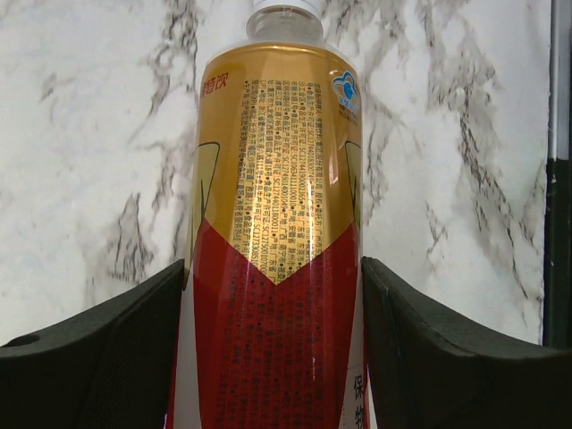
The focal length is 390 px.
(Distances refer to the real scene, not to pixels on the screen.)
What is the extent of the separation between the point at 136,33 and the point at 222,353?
16.6 centimetres

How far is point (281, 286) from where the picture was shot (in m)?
0.112

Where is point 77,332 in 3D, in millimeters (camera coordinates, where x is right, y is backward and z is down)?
(-43, -80, 25)

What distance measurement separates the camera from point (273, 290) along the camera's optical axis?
0.365 ft

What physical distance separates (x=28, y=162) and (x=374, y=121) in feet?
0.551

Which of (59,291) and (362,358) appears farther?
(59,291)

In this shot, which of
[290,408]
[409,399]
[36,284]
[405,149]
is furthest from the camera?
[405,149]

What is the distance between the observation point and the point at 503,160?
20.2 cm

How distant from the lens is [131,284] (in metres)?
0.176

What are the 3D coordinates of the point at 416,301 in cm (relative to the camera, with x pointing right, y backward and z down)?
(3.3, -9.8, 2.2)

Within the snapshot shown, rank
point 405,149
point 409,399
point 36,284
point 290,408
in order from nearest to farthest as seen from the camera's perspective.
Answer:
point 409,399 < point 290,408 < point 36,284 < point 405,149

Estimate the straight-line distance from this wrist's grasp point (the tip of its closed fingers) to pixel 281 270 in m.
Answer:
0.036

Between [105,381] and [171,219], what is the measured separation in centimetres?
11.1

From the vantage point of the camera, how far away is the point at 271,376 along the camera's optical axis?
0.106m

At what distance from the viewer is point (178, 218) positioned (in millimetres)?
183

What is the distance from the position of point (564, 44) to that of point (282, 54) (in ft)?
0.612

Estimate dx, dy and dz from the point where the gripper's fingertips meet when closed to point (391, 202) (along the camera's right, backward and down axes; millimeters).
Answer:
(57, -44, -26)

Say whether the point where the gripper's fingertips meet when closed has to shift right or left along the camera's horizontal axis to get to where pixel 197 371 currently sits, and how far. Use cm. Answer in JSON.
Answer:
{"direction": "left", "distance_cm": 2.1}

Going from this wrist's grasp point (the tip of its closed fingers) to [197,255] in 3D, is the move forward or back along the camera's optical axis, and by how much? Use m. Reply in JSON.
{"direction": "back", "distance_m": 0.028}

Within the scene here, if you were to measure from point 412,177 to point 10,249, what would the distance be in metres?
0.192

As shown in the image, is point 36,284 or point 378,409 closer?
point 378,409

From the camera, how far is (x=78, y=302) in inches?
6.82

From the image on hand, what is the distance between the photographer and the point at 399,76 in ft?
0.671

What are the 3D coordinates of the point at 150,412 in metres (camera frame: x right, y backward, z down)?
(-0.036, -0.102, 0.052)

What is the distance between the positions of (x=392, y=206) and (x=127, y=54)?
152 mm

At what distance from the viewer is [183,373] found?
113mm
